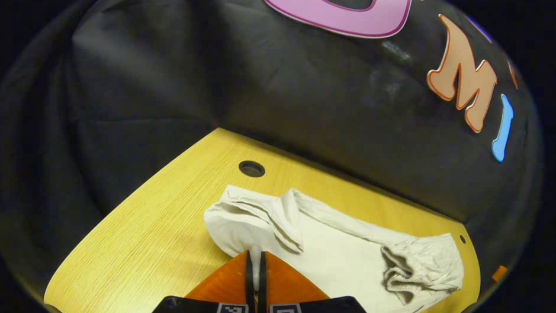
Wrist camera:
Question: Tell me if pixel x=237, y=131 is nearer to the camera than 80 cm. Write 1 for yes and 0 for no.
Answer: 1

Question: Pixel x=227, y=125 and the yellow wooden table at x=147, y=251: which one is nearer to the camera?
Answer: The yellow wooden table at x=147, y=251

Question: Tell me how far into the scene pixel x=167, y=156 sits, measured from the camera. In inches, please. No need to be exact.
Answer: 18 in

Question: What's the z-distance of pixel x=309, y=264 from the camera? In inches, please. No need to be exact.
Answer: 8 in

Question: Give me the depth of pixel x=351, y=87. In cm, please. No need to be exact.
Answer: 32 cm

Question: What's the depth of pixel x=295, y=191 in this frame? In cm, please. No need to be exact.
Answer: 27 cm

